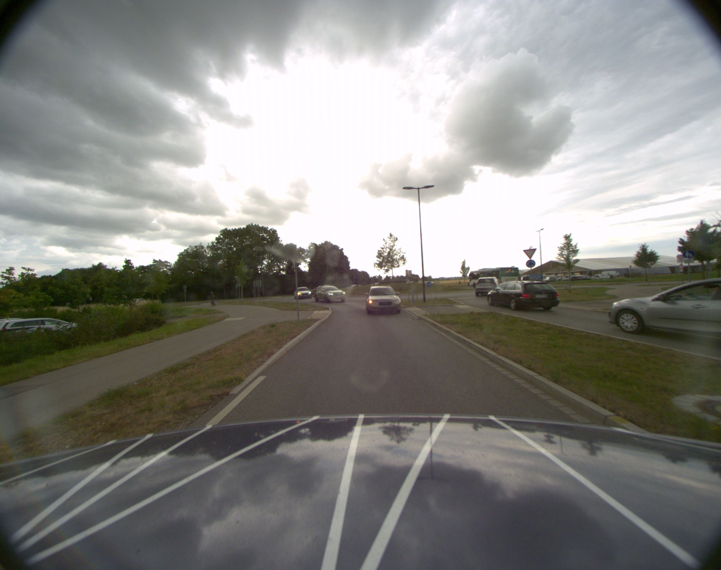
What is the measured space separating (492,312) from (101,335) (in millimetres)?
17365

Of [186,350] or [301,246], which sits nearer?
[186,350]

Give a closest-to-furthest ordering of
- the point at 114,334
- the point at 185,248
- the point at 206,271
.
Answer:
the point at 114,334 → the point at 206,271 → the point at 185,248

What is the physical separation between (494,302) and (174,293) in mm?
68372

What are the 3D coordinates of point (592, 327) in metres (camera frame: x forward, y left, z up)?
(8.31, -7.57, -1.31)

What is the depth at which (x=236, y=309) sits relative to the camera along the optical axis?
821 inches

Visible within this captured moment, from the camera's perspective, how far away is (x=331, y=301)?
25206 mm

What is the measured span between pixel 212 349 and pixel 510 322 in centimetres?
982

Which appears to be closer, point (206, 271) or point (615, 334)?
point (615, 334)

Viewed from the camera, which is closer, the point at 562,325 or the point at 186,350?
the point at 186,350

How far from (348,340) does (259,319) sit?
7.78 m

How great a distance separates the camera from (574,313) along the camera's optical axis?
455 inches

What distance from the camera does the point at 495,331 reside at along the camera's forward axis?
7827 millimetres

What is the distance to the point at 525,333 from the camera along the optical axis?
23.4ft

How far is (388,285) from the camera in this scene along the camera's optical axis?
116ft

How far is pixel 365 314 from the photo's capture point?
1400 centimetres

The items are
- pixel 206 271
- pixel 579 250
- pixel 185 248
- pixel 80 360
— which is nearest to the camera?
pixel 80 360

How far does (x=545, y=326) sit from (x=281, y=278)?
58488mm

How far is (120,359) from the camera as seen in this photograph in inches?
271

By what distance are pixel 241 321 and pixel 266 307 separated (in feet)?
25.3

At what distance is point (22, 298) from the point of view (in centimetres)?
1025

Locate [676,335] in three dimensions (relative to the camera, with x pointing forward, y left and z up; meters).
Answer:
(5.63, -6.99, -1.06)

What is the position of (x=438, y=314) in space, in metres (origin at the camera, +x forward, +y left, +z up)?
(12.35, -3.72, -1.30)
